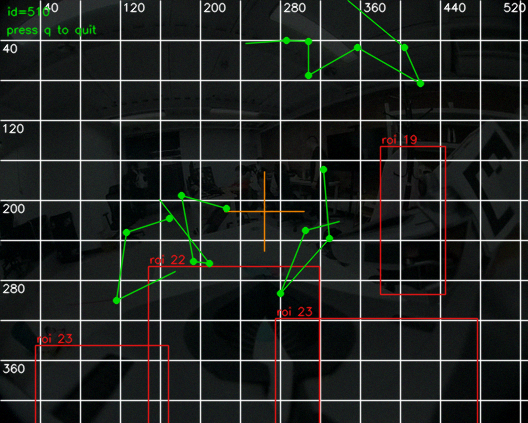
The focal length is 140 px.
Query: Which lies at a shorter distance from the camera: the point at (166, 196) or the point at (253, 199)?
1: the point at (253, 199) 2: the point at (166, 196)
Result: 1: the point at (253, 199)
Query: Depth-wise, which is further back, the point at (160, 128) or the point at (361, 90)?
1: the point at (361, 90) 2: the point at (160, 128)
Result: 2: the point at (160, 128)
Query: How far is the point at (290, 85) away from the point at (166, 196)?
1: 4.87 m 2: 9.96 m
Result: 1: 4.87 m
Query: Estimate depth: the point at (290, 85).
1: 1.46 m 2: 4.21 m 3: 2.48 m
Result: 3: 2.48 m
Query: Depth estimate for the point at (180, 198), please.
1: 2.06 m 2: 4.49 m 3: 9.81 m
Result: 2: 4.49 m
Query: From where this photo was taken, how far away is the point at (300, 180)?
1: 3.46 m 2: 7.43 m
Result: 1: 3.46 m
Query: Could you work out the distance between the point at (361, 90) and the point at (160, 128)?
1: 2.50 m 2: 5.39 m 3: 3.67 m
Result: 2: 5.39 m
